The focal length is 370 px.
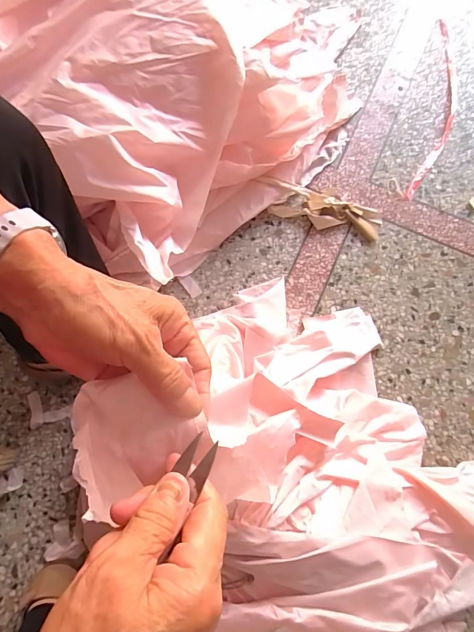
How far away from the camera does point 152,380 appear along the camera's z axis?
0.715 feet

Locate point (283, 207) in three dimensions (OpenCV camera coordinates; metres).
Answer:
(0.088, -0.205, 0.697)

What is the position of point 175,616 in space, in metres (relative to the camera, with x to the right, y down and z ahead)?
(-0.026, 0.129, 0.158)

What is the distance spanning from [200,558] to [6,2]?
0.733 m

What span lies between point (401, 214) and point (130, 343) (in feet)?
2.170

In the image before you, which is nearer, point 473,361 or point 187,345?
point 187,345

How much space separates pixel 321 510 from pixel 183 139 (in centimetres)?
54.9

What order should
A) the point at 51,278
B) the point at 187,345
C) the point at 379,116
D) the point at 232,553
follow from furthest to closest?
the point at 379,116 > the point at 232,553 > the point at 187,345 > the point at 51,278

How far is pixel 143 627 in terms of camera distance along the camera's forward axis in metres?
0.152

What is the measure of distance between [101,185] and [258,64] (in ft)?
0.932

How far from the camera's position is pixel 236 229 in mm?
670

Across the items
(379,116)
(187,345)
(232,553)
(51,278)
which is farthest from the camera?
(379,116)

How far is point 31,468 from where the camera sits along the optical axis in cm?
57.8

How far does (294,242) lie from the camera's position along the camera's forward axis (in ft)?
2.271

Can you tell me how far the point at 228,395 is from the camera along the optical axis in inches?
18.85

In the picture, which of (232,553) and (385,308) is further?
(385,308)

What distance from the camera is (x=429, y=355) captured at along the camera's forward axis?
25.33 inches

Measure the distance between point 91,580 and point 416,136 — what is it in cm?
87.8

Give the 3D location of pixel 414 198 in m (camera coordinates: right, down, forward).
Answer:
(0.347, -0.229, 0.718)

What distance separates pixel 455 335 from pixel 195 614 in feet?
2.115

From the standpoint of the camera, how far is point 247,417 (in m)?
0.473

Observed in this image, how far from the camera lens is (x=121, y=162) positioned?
487mm

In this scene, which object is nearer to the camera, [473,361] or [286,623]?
[286,623]
